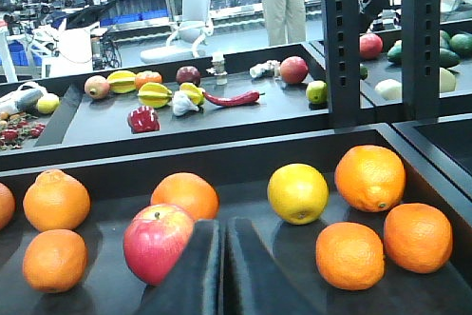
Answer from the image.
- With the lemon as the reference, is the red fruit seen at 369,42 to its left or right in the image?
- Right
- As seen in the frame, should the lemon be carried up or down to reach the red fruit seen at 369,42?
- Up
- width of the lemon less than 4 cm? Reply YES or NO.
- NO
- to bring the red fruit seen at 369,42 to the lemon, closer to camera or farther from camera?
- Closer
